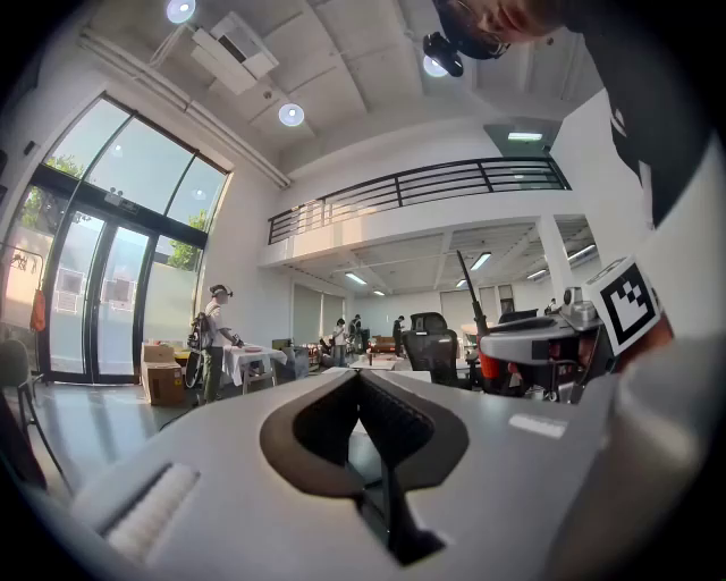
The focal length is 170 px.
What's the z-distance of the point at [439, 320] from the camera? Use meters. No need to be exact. 1.3 m
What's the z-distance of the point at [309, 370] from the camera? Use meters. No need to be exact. 4.6 m
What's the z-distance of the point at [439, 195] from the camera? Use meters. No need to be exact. 2.6 m
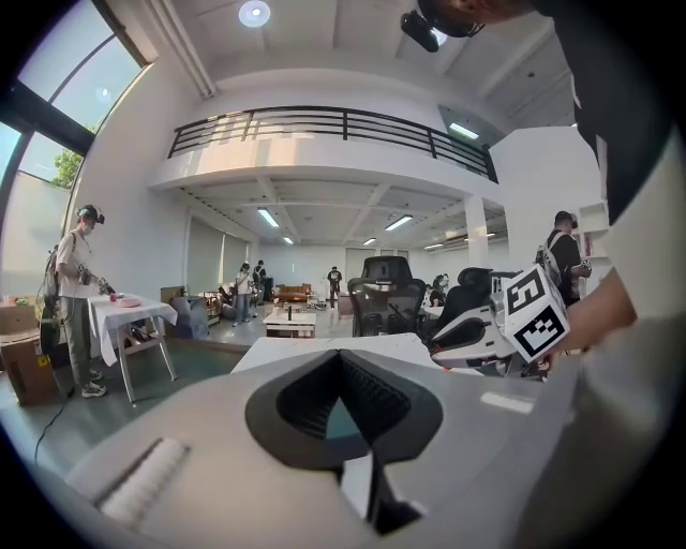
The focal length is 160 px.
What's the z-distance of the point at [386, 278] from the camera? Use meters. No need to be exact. 1.0 m
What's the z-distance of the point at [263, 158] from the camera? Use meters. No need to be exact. 1.7 m
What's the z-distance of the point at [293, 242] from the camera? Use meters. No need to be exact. 4.7 m
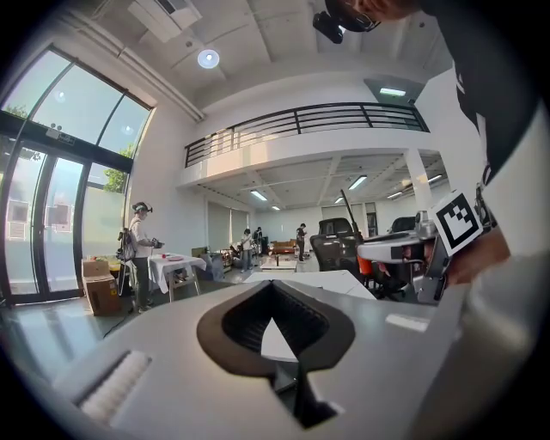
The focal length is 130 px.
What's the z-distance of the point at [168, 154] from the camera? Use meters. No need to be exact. 2.6 m
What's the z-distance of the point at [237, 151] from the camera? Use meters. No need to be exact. 2.5 m
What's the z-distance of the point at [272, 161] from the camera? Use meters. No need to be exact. 2.3 m
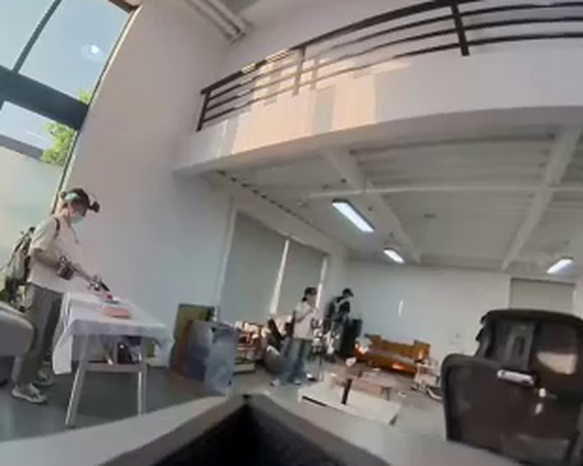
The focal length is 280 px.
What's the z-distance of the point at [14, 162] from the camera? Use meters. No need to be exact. 2.1 m
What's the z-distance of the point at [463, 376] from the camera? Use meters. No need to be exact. 0.7 m
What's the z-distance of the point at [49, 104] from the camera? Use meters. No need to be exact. 2.3 m
